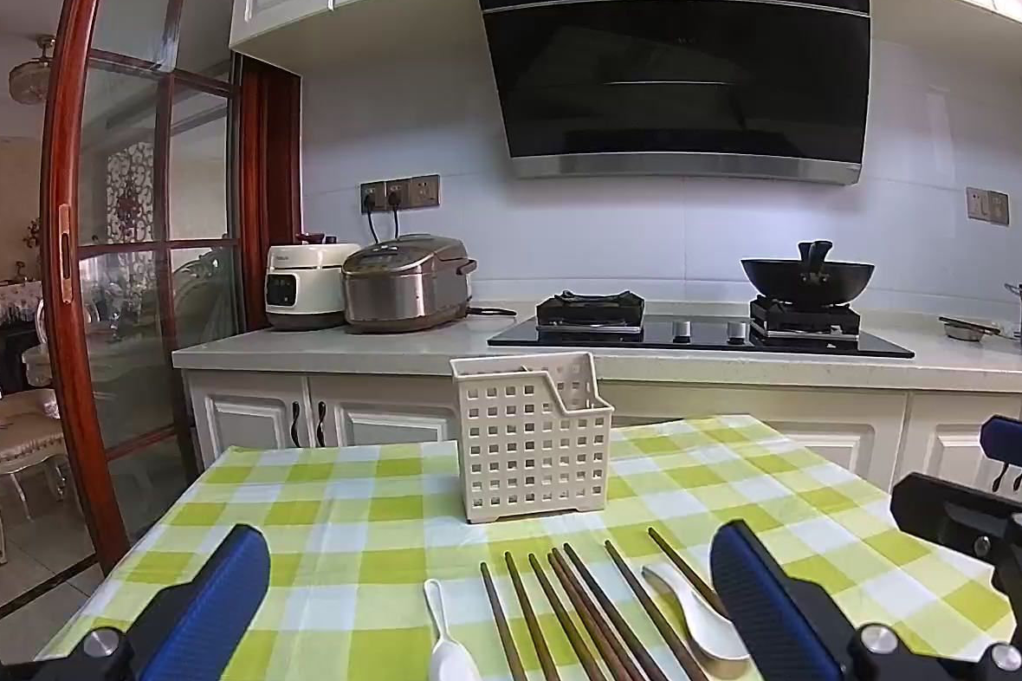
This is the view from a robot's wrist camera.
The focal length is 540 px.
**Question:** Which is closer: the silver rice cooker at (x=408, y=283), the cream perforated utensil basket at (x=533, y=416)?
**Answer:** The closer one is the cream perforated utensil basket.

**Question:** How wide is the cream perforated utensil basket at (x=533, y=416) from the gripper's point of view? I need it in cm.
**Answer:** About 14.2 centimetres.

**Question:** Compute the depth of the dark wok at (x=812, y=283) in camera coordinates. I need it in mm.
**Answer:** Approximately 867 millimetres.

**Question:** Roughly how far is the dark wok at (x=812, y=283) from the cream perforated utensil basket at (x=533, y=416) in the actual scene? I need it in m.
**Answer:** ~0.717 metres

